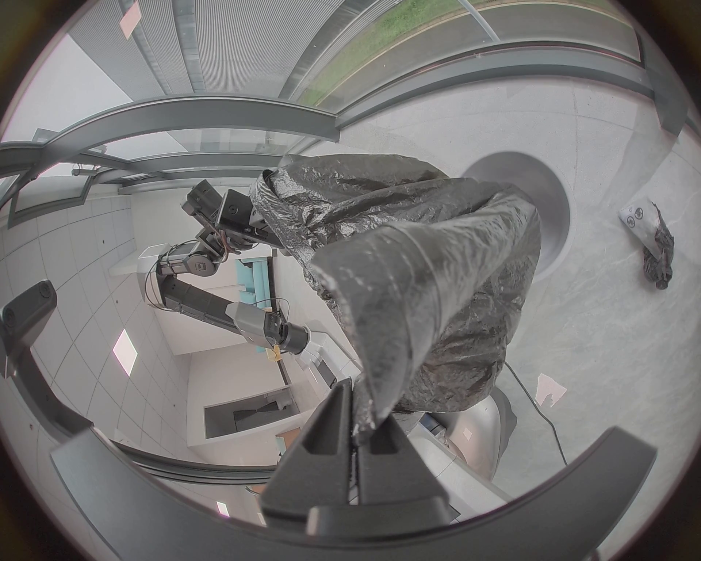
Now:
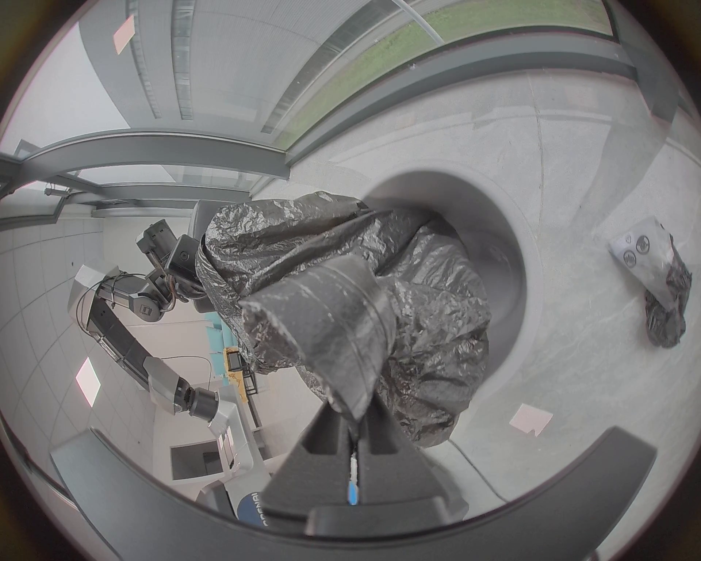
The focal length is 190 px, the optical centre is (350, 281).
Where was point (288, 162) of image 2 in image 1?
[338, 125]
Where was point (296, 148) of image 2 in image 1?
[348, 113]
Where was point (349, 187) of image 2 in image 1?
[415, 149]
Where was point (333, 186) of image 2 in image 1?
[396, 147]
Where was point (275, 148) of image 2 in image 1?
[326, 110]
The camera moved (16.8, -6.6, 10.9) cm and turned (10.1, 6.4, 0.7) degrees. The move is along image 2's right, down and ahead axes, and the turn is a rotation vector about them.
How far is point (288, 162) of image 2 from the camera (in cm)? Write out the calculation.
Match in image 1: (338, 125)
Lens distortion: too large to triangulate
Depth by eye ≈ 94.0 cm
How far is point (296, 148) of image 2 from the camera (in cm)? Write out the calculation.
Match in image 1: (348, 113)
Lens distortion: too large to triangulate
Depth by eye ≈ 83.1 cm
